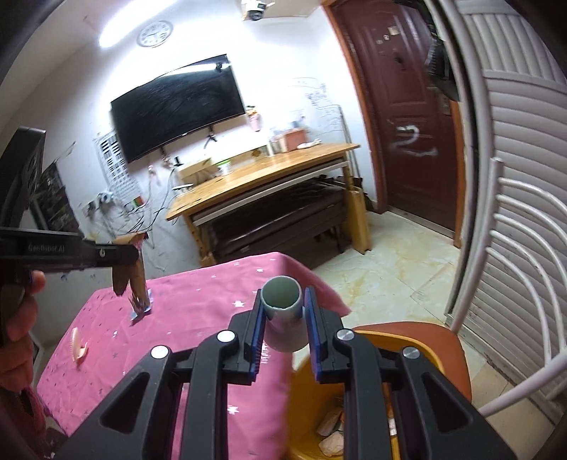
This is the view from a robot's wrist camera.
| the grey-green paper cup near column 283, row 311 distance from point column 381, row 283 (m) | 1.261 |
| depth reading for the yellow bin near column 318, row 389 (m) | 0.329 |
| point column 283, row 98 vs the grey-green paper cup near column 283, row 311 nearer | grey-green paper cup near column 283, row 311 |
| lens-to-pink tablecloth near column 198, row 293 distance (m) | 0.323 |
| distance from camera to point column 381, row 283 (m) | 1.194 |
